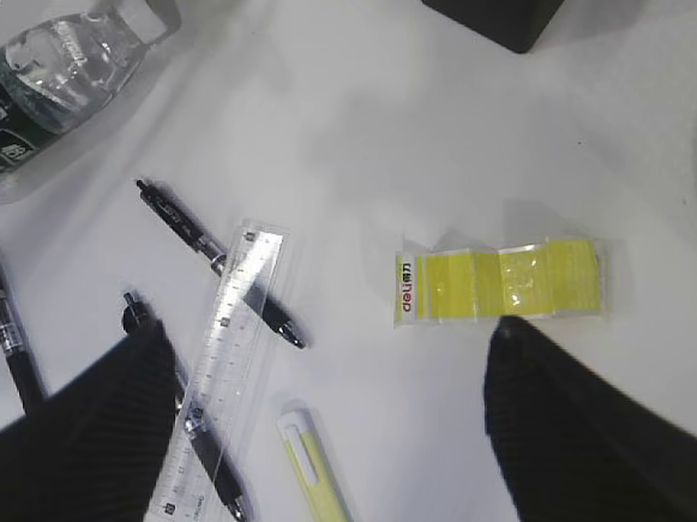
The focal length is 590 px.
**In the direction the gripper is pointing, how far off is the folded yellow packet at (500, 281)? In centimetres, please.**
16.8 cm

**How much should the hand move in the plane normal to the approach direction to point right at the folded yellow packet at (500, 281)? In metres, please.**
Right by 0.096 m, then down by 0.091 m

